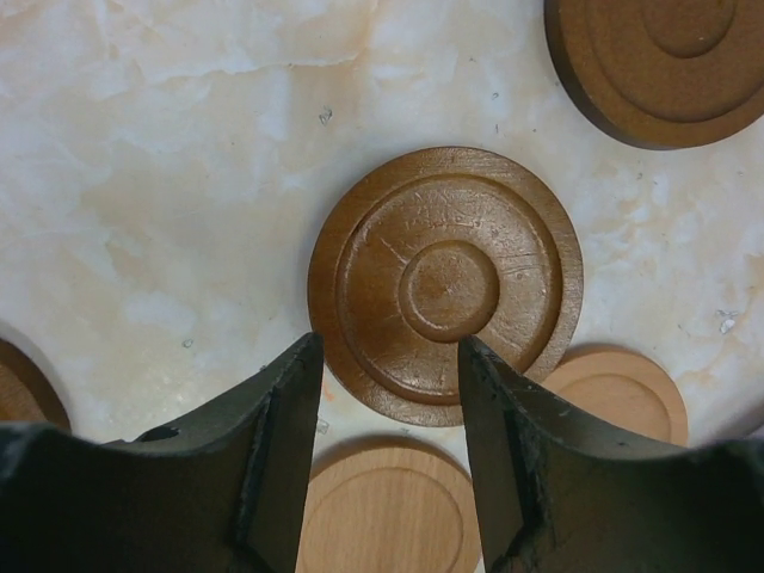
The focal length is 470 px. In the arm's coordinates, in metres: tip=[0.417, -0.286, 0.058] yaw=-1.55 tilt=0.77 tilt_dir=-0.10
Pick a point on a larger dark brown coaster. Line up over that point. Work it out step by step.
Larger dark brown coaster: pixel (449, 245)
Where the gripper would land: (382, 328)
Gap right in the image: about 0.026 m
Gap up in the image: about 0.031 m
Image right, in the arm's axes = (cos(yaw), sin(yaw)) = (cos(-1.55), sin(-1.55)) = (0.021, -1.000)
Image up, in the arm's axes = (-sin(yaw), cos(yaw)) = (1.000, 0.021)
Move = gap right * image right + gap up * image up = 0.026 * (0.021, -1.000) + 0.031 * (1.000, 0.021) = (0.032, -0.025) m
Goal = tip + move = (0.417, -0.286) + (0.032, -0.025) = (0.449, -0.311) m
Distance to move = sqrt(0.032^2 + (-0.025)^2) = 0.041 m
Lined up before the move (within 0.02 m)? 0.041 >= 0.02, so no
